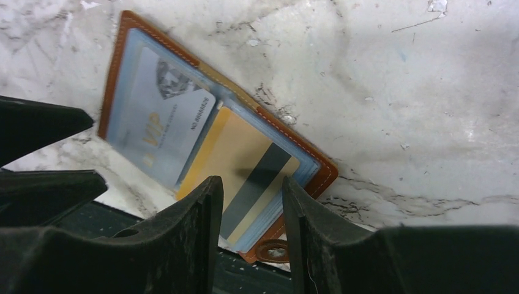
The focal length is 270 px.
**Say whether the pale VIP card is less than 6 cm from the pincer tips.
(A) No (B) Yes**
A

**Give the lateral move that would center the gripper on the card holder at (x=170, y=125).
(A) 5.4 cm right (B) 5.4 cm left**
B

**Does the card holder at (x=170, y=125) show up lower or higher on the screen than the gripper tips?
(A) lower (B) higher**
B

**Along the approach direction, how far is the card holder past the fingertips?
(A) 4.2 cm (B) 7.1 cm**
A

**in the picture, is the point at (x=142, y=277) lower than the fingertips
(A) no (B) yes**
B

